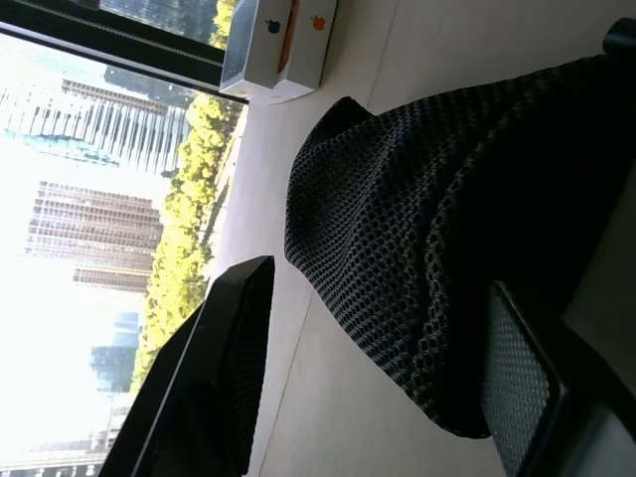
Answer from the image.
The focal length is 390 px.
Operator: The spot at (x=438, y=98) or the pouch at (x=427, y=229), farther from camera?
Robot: the spot at (x=438, y=98)
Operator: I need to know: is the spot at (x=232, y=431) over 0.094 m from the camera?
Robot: no
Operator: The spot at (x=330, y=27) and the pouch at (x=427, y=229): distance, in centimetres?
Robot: 25.5 cm
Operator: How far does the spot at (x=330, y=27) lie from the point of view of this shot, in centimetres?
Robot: 29.3 cm
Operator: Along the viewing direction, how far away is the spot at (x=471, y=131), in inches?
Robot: 3.8 in
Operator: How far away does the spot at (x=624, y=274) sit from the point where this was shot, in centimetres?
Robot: 8.1 cm
